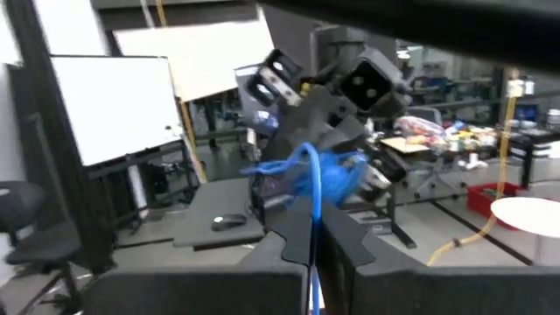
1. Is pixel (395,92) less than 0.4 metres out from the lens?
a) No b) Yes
b
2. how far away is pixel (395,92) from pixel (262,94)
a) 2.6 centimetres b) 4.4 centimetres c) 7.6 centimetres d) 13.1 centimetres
d
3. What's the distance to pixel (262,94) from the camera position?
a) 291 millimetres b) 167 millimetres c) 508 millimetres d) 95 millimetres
a
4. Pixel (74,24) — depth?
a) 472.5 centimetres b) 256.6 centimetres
b
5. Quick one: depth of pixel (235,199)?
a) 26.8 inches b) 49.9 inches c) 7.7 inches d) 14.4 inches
b
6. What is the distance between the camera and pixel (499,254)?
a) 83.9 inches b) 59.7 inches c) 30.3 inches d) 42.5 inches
a
